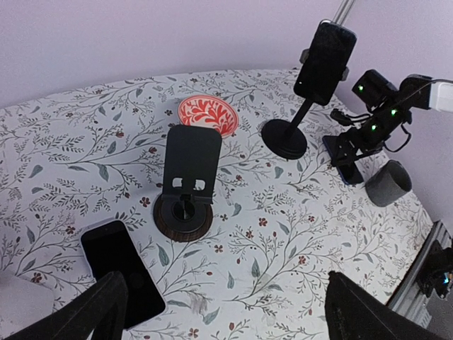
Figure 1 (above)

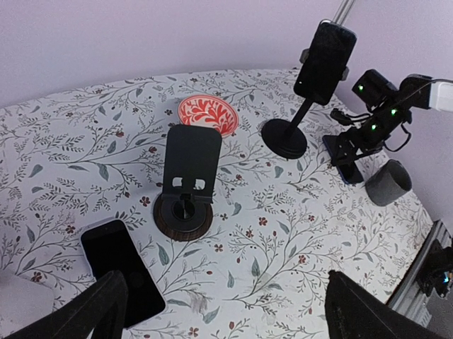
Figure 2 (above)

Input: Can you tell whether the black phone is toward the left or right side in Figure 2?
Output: left
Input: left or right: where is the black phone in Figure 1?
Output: left
